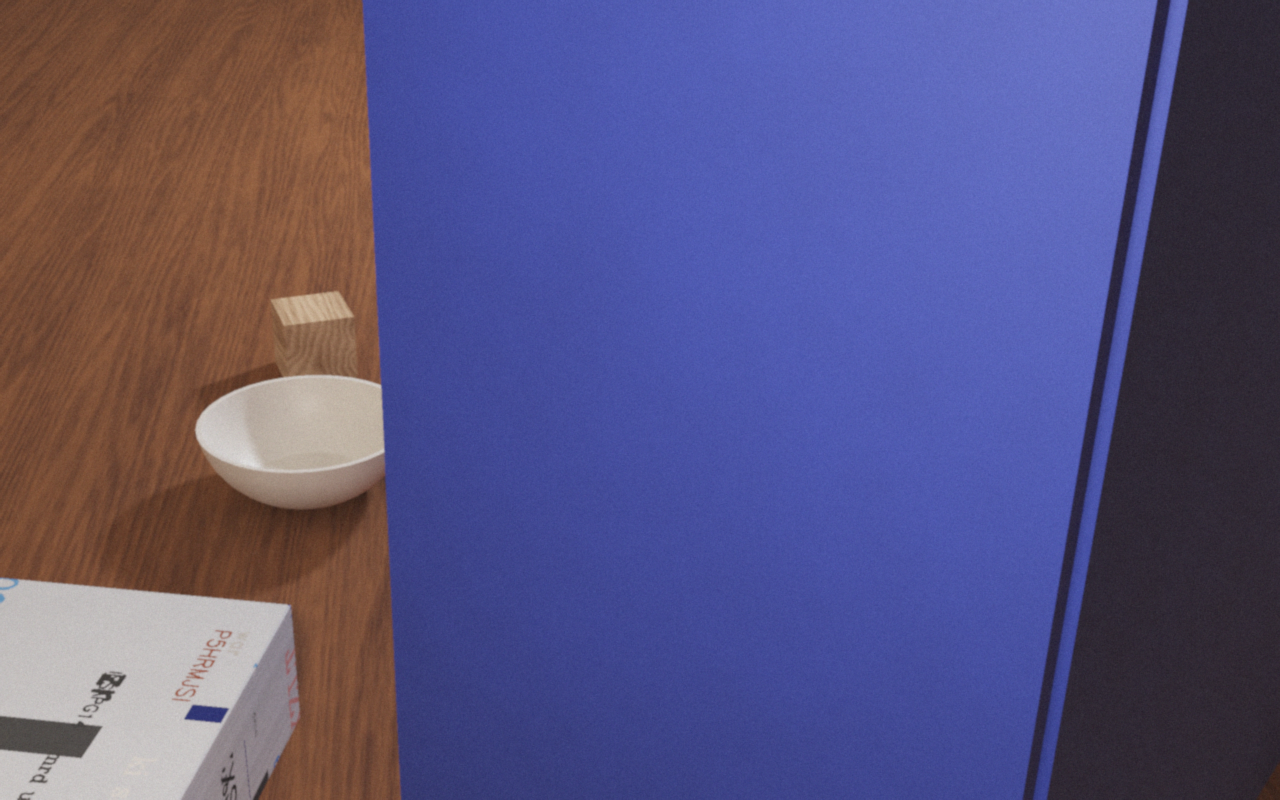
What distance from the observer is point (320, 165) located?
1458 mm

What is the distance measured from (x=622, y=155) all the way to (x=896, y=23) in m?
0.09

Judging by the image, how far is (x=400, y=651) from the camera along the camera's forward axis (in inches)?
21.93

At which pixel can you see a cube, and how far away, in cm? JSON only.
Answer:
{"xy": [314, 336], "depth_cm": 104.1}

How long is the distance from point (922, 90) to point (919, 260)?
0.04 m

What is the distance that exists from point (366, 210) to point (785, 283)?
995 millimetres

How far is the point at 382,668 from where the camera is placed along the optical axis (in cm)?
78.2

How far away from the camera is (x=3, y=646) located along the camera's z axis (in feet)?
2.24

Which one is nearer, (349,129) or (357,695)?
(357,695)

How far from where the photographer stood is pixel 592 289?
17.53 inches

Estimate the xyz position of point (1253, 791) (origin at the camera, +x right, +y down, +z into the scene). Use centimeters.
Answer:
(26.5, 16.9, 70.0)

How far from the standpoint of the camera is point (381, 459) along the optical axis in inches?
35.08

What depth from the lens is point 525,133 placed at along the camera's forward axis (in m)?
0.44

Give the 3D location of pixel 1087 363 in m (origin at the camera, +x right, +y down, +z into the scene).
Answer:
(0.100, -0.008, 0.363)

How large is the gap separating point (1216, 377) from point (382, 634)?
0.48 meters

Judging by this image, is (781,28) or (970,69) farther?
(781,28)

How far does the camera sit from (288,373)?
104.5 centimetres

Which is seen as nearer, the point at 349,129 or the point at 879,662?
the point at 879,662
